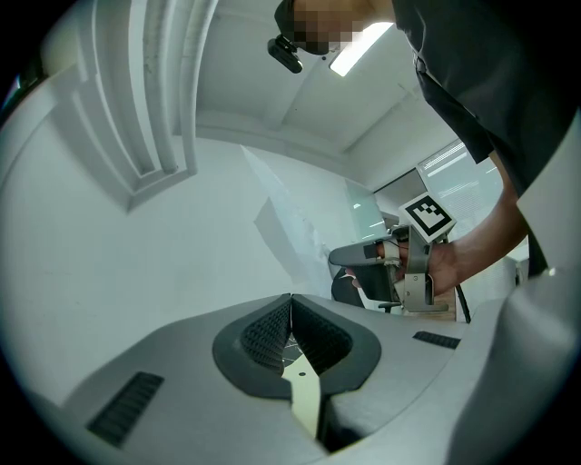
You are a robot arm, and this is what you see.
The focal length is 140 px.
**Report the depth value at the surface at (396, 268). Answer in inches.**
Maybe 6.6 inches.

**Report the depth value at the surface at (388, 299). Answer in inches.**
Maybe 6.9 inches.

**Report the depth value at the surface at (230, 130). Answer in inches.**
Maybe 52.4 inches.

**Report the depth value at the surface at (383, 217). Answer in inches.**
Maybe 93.6 inches.

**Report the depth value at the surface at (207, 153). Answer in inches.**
Maybe 42.6 inches.

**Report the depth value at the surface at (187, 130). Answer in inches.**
Maybe 24.6 inches.

